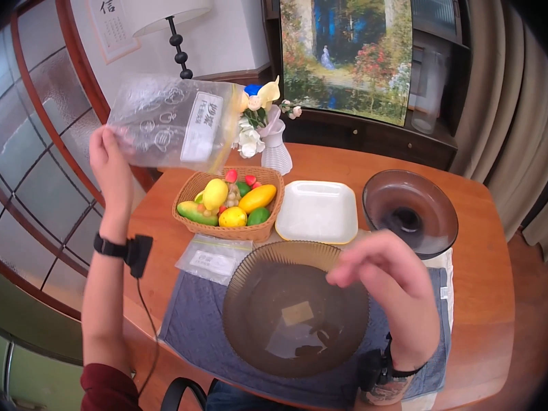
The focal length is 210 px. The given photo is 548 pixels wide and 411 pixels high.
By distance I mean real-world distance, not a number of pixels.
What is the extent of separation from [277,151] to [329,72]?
49.3 centimetres

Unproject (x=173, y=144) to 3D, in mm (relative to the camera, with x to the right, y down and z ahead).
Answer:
(-150, -94, 283)

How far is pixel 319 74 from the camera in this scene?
0.779 m

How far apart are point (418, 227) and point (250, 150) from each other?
0.455m

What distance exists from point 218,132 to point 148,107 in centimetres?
12.0

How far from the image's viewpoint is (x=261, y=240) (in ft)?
1.638

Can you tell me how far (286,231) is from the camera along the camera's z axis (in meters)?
0.508

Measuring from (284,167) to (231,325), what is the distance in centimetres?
47.3

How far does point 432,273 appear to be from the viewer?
1.233 ft

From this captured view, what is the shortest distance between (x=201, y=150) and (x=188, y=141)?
2.6 cm

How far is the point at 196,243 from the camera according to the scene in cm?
51.6

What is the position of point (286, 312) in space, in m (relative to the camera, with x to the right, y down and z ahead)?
(0.027, 0.218, 0.391)

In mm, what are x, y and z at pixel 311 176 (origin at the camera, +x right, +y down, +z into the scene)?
(117, -89, 644)

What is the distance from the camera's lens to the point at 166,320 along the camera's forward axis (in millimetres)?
393

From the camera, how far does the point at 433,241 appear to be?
1.225 feet

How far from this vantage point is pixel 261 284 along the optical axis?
40.6 centimetres

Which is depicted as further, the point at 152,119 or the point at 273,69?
the point at 273,69

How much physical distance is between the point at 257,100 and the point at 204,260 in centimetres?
40.3

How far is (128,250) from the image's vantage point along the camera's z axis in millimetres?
246
